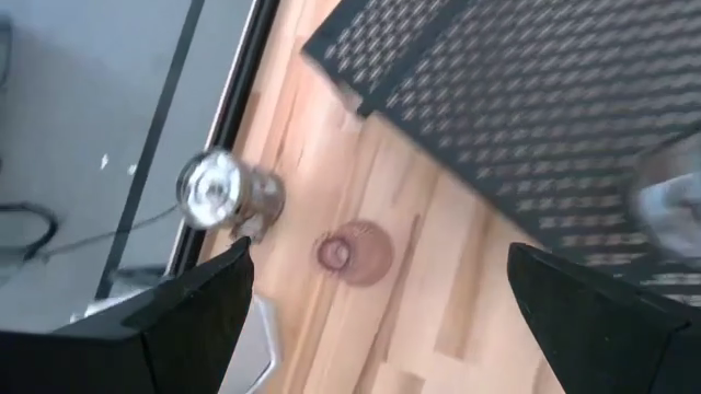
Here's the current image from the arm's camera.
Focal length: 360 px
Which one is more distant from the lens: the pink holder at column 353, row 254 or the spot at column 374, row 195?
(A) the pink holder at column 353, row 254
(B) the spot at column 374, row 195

(B)

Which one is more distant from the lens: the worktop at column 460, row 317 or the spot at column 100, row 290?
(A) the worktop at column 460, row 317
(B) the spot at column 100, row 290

(B)

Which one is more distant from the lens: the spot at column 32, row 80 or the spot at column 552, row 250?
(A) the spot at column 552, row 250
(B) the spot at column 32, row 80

(B)

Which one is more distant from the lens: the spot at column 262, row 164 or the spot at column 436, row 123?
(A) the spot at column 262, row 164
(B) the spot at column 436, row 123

(A)

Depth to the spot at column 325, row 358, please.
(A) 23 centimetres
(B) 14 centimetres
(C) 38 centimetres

(C)

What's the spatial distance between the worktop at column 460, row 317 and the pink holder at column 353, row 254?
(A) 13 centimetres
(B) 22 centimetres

(A)

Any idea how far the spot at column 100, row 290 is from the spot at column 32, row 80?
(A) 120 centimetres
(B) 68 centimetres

(A)

